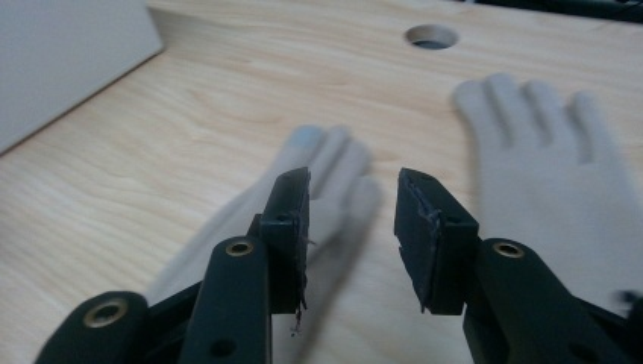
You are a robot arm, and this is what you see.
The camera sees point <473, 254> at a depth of 0.07 metres.
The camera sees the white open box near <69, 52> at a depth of 0.26 metres.
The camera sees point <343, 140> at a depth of 0.21 metres.
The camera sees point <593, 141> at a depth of 0.19 metres.
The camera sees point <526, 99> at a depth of 0.22 metres.
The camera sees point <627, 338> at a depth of 0.06 metres.
